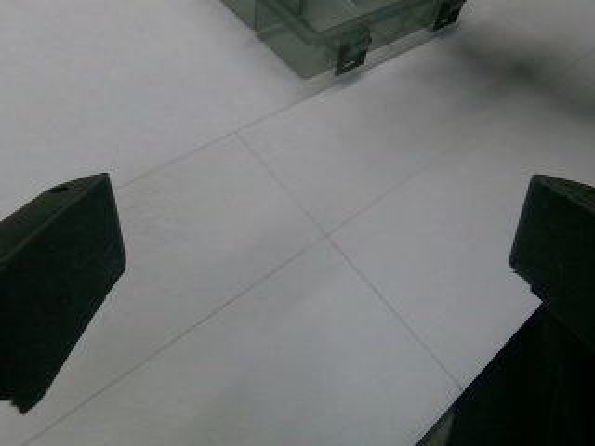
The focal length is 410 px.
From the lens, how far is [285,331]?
206 mm

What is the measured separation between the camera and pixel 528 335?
0.759 ft

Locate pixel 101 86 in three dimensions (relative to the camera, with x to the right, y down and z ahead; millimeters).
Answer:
(-131, -91, 265)

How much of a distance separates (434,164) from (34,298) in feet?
0.857

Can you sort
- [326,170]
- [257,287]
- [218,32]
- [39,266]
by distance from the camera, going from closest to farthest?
[39,266] → [257,287] → [326,170] → [218,32]

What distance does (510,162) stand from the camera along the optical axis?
295mm

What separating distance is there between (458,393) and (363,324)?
5.8 centimetres

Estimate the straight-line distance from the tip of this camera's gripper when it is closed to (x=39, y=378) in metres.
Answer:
0.069

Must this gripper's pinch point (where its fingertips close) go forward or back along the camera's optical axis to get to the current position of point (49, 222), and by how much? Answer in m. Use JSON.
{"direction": "back", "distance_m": 0.039}

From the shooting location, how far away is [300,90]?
295 mm

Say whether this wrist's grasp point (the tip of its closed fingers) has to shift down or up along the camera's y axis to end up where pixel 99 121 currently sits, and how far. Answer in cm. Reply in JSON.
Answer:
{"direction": "up", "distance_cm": 5.9}

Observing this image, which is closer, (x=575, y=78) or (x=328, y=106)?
(x=328, y=106)

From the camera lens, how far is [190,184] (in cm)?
23.9

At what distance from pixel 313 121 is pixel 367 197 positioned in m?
0.068

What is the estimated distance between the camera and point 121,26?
0.297 m

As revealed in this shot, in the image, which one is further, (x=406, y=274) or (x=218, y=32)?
(x=218, y=32)

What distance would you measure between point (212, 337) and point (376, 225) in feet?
0.381

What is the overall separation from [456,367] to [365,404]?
0.180 ft

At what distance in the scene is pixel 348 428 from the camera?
0.189 metres

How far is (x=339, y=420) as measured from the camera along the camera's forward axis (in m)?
0.189

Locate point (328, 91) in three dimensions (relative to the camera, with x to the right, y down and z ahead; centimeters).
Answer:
(2.3, -9.7, 29.9)

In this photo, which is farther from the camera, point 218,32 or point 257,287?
point 218,32

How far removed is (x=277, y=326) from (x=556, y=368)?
0.156 m

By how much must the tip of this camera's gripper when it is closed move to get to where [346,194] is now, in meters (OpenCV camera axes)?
(0.028, -0.014, 0.147)

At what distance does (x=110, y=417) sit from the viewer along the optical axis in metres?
0.173

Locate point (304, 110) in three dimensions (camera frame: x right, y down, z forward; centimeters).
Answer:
(0.4, -7.9, 28.5)

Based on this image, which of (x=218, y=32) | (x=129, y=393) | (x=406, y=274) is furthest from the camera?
(x=218, y=32)
